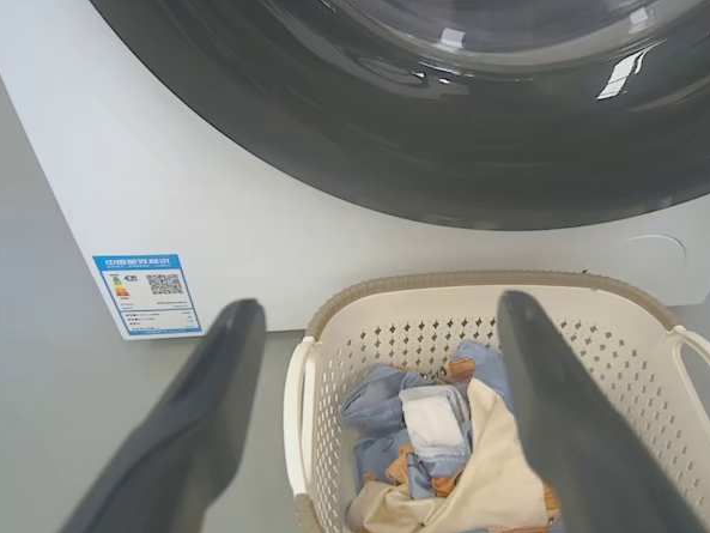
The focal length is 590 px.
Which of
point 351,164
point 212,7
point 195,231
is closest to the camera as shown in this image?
point 212,7

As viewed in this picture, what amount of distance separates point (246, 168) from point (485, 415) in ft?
0.80

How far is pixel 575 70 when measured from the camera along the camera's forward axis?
0.34 m

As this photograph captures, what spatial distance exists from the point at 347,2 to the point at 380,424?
0.32m

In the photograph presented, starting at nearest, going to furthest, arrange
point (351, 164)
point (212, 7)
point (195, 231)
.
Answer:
point (212, 7) → point (351, 164) → point (195, 231)

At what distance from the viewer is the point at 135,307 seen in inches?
21.15

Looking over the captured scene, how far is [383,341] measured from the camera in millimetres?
498

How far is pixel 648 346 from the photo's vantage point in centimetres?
44.9

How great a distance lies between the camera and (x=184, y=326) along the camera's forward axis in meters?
0.56

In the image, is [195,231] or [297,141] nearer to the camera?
[297,141]

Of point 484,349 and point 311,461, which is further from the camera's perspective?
point 484,349

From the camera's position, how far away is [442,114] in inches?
14.06

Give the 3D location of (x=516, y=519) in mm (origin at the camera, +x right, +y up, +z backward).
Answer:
(106, -165, -399)

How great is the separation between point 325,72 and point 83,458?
38.1 centimetres

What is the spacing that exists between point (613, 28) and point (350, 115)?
17.1 cm

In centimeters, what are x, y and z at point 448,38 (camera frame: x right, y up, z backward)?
(5.8, 14.1, -35.7)

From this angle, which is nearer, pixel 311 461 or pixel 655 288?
pixel 311 461

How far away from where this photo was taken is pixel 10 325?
0.60m

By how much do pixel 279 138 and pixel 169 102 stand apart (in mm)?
75

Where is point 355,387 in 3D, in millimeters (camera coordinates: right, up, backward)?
(1, -99, -499)

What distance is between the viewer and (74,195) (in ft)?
1.43

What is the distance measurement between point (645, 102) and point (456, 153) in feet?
0.39

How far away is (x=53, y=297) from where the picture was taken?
0.62 m
